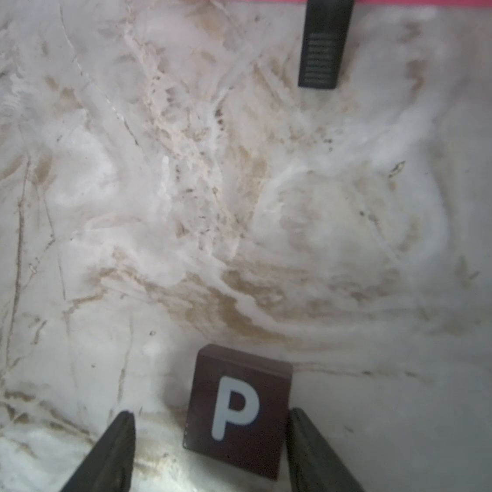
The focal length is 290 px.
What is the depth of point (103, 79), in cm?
13.3
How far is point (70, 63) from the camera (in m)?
0.14
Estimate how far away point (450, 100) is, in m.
0.09
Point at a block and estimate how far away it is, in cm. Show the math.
Pixel: (238, 407)
Edges: (189, 402), (287, 419)
Apparent size = sqrt((287 - 189)^2 + (419 - 402)^2) = 99 px
Physical size: about 2.9 cm
Distance = focal length * physical size / apparent size = 290 * 2.9 / 99 = 8.5 cm
